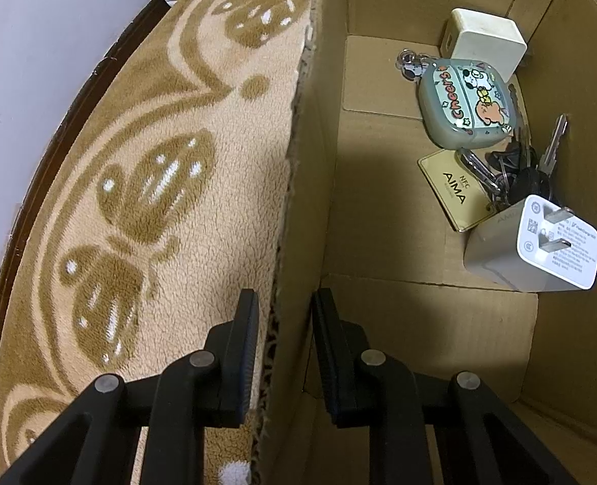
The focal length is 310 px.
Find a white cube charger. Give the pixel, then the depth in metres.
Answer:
(485,37), 0.133 metres

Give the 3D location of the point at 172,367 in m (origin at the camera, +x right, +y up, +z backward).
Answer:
(-0.032, -0.033, -0.072)

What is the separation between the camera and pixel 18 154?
65.3 cm

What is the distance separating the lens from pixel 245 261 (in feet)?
0.599

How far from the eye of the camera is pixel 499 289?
5.93 inches

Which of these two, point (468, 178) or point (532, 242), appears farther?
point (468, 178)

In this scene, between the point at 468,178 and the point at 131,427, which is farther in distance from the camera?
the point at 468,178

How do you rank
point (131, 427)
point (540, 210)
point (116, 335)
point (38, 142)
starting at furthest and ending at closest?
1. point (38, 142)
2. point (116, 335)
3. point (540, 210)
4. point (131, 427)

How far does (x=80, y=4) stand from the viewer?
0.572 meters

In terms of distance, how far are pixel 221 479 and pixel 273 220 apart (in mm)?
172

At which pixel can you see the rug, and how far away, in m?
(146, 150), 0.221 m

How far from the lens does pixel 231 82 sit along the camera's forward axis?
21.8 centimetres

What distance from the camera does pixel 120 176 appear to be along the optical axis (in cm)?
22.2

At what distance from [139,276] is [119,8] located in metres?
1.062

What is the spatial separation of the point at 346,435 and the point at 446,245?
0.117 meters

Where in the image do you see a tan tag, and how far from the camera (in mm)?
(454, 185), 163 mm

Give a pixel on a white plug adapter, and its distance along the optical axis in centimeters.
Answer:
(538, 246), 9.9 centimeters

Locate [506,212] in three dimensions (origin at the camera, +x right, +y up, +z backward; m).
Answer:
(0.092, 0.011, -0.117)

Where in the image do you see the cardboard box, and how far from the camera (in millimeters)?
[309,99], 72 millimeters

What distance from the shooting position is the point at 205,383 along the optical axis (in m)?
0.072

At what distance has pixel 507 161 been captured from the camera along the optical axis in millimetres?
153

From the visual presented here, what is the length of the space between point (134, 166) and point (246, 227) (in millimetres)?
116
